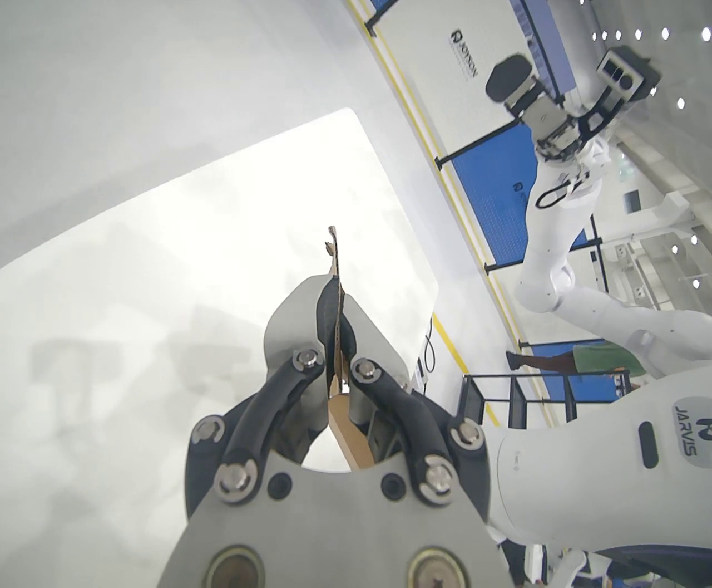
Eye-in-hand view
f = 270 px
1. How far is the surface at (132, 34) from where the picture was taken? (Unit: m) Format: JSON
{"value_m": 0.874}
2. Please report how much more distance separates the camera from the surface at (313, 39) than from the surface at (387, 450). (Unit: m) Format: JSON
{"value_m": 1.599}
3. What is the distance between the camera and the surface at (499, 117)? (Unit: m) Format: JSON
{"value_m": 2.350}
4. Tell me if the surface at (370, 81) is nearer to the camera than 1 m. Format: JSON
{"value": false}
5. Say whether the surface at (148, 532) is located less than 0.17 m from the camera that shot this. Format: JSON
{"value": false}
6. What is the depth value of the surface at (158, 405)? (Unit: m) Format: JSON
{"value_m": 0.263}
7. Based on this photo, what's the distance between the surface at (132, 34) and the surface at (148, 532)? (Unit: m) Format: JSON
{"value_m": 1.486}
